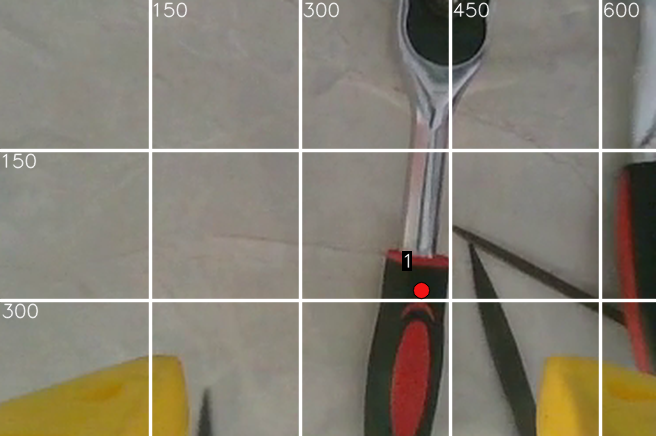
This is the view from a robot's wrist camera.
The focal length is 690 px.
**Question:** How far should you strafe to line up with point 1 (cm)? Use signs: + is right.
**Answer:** 1.6

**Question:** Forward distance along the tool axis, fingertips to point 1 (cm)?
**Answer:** 7.7

